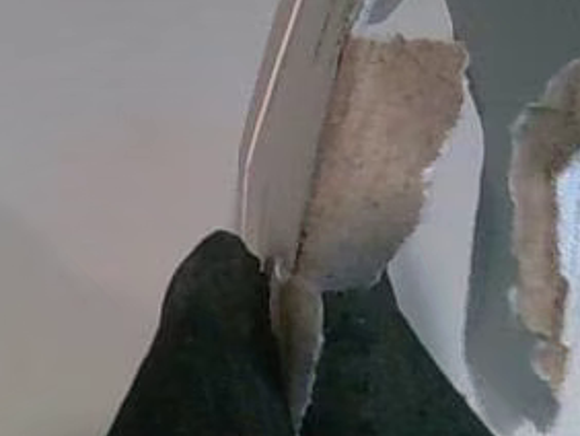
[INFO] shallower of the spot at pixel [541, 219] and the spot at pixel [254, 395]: The spot at pixel [254, 395].
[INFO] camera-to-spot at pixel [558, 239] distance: 92 mm.
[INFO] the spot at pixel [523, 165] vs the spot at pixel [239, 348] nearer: The spot at pixel [239, 348].
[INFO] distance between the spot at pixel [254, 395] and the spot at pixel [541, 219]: 41 mm.
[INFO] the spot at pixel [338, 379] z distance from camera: 70 mm.
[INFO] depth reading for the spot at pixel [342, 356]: 71 mm.
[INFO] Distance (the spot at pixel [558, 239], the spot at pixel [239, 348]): 39 mm.
